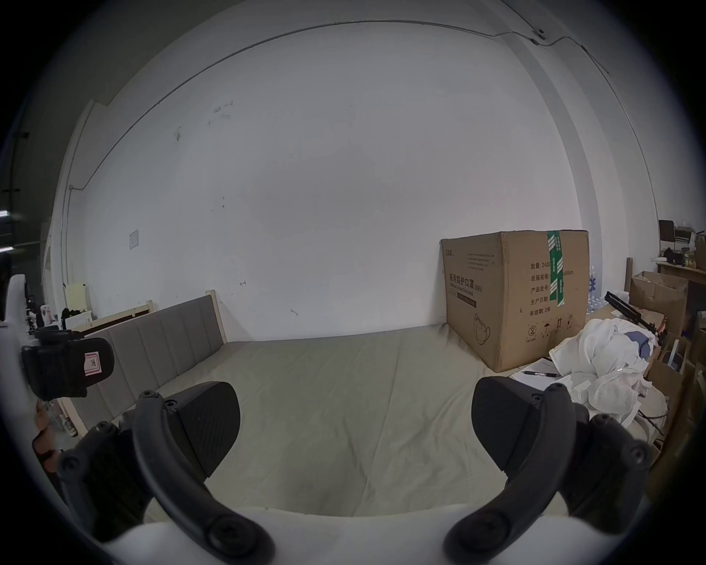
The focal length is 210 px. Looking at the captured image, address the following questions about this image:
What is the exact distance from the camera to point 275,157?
112.3 cm

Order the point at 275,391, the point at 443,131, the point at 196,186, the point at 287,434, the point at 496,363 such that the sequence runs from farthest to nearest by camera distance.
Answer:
the point at 196,186 → the point at 443,131 → the point at 275,391 → the point at 496,363 → the point at 287,434

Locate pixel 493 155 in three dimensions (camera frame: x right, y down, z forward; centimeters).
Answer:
(92.2, -83.1, 99.9)

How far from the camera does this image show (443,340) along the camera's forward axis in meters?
0.94

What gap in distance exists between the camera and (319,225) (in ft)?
3.84

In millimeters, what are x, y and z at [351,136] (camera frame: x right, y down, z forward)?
(-6, -889, 1074)

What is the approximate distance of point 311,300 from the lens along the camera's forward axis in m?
1.23

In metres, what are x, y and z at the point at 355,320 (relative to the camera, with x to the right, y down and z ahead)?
(0.018, 0.225, 1.227)

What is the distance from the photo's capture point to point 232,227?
1205mm

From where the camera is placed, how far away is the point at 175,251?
1.26 metres

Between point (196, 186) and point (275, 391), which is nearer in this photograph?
point (275, 391)

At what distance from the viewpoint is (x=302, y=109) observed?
1060mm

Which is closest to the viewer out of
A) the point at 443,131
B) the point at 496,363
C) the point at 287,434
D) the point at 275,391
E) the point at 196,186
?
the point at 287,434

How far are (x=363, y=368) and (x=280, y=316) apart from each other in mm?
685

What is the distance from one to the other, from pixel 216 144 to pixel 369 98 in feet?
3.76

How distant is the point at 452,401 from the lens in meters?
0.52

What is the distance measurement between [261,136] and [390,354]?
60.65 inches

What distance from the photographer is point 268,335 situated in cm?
128.1

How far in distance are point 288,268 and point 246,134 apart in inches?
40.70

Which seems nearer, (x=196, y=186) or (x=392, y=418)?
(x=392, y=418)

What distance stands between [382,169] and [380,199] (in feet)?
0.63

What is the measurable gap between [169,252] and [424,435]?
77.84 inches
